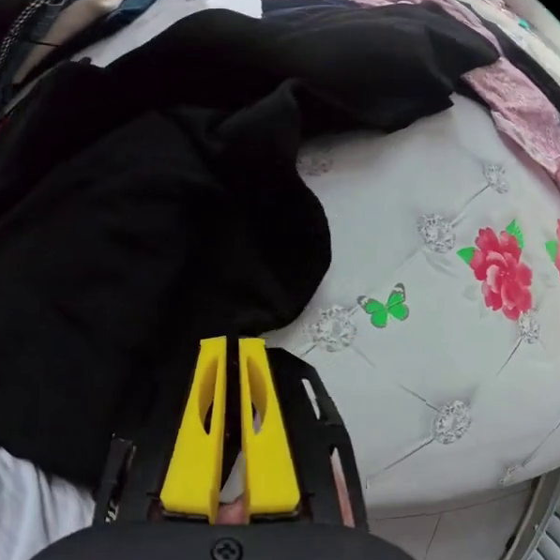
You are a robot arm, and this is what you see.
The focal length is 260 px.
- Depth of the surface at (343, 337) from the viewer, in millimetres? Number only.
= 218
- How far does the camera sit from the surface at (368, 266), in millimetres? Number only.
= 234
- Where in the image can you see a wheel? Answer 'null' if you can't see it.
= null
